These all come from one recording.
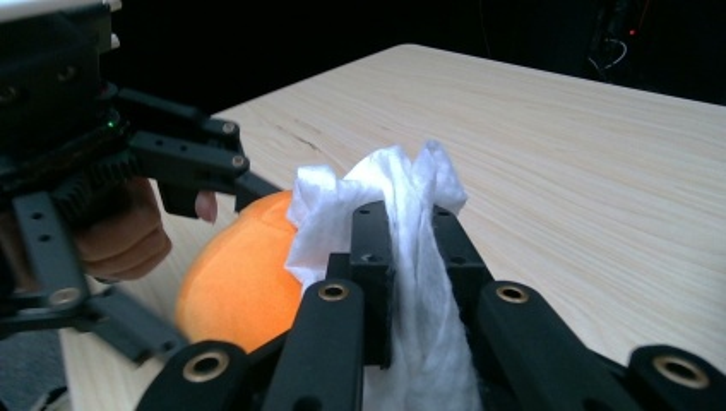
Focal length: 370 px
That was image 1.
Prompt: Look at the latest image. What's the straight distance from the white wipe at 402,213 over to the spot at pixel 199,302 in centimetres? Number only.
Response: 7

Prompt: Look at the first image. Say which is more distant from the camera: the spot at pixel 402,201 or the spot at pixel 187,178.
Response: spot at pixel 187,178

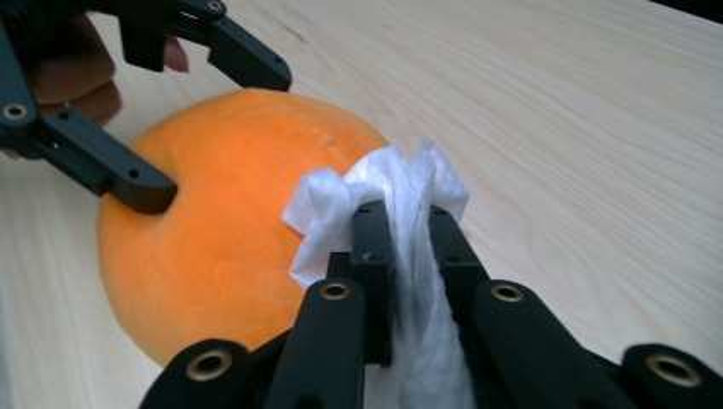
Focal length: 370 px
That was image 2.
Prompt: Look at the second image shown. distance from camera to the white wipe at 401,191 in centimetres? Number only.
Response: 11

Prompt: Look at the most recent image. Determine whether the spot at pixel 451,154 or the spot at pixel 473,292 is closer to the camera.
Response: spot at pixel 473,292

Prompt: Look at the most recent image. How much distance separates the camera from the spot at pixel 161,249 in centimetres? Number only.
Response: 12

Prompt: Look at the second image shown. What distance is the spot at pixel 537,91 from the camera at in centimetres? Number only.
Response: 29

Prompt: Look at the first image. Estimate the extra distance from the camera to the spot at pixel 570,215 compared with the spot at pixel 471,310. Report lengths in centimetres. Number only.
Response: 21

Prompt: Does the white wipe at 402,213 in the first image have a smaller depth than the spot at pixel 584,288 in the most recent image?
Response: Yes

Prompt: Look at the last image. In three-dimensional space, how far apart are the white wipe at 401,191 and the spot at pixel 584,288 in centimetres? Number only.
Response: 14

